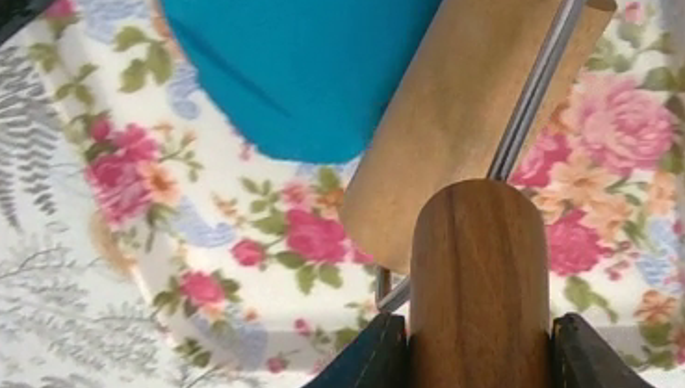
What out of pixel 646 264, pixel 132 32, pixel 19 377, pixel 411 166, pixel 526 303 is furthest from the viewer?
pixel 19 377

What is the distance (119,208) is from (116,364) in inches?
4.07

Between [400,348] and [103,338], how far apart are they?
0.29 meters

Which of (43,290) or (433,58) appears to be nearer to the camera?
(433,58)

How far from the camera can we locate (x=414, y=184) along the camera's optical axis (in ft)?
0.72

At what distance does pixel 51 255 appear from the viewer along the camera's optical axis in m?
0.37

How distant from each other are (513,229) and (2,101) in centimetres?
25.1

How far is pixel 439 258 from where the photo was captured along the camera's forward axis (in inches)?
5.53

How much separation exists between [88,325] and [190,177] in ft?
0.36

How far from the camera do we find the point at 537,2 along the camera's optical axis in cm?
18.2

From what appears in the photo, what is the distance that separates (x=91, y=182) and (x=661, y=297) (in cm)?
21.3

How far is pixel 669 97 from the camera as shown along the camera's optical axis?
0.760 ft

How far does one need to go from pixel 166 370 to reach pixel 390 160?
20.6 centimetres

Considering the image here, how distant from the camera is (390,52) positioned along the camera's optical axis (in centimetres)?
25.7

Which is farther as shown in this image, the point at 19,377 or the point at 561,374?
the point at 19,377

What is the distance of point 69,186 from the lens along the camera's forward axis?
0.34 m

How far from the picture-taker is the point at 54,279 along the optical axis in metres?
0.38

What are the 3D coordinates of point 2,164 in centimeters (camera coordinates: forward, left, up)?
(35.2, 13.4, 1.1)

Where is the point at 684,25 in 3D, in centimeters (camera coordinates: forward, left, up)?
(22.0, -9.8, 4.9)

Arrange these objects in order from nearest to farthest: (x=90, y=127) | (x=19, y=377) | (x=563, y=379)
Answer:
(x=563, y=379) → (x=90, y=127) → (x=19, y=377)

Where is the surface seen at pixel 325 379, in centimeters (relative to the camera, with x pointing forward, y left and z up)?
(11.0, 0.2, -2.5)

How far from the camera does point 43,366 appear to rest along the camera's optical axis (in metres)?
0.41

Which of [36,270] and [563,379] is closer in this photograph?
[563,379]
